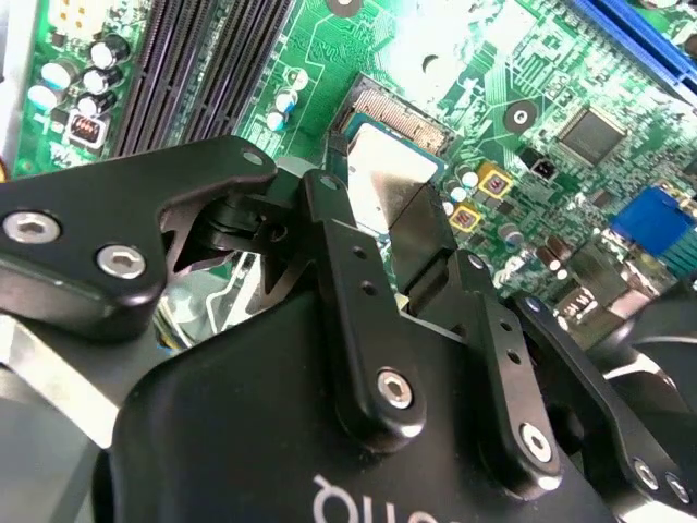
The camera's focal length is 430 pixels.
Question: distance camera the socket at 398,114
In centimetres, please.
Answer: 15.3 cm.

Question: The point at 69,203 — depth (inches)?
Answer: 2.8 in.

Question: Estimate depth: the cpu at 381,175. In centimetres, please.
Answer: 15.6 cm.

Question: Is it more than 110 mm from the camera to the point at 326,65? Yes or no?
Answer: Yes.

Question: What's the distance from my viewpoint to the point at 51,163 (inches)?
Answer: 6.4 in.

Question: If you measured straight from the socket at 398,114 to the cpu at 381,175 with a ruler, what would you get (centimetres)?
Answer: 2.2 cm.

